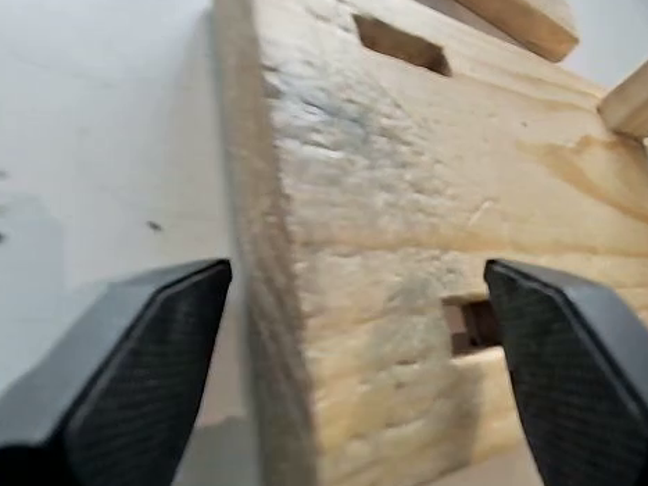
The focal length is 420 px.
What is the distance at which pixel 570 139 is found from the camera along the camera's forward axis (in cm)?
16.2

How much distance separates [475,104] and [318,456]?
117 millimetres

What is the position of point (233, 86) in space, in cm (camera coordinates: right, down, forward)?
(-2.4, -4.1, 11.5)

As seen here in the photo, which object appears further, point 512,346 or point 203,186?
point 203,186

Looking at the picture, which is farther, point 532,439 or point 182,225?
point 182,225

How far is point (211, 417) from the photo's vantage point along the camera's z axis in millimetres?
87

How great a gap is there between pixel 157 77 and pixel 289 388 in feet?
0.28

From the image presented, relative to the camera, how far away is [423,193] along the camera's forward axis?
107 millimetres

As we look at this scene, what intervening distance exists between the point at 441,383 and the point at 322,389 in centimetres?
2.8

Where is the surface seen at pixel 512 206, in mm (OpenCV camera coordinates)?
(57, -11, 126)

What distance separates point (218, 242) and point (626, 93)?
0.610 feet

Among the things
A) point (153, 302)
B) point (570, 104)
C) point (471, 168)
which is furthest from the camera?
point (570, 104)

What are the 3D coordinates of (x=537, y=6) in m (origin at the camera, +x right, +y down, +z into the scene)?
(0.116, -0.128, 0.228)

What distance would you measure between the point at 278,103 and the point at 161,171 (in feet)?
0.10

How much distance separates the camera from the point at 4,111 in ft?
0.29

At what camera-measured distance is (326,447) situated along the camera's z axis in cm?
7.2

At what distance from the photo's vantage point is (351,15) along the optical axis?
123 mm

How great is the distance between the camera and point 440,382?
0.09 m

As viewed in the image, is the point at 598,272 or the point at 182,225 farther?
the point at 598,272

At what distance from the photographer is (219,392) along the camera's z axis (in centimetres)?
9.0

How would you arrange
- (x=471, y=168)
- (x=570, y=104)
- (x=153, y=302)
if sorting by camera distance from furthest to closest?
(x=570, y=104)
(x=471, y=168)
(x=153, y=302)

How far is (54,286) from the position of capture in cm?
8.1

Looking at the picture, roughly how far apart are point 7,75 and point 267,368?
3.25 inches
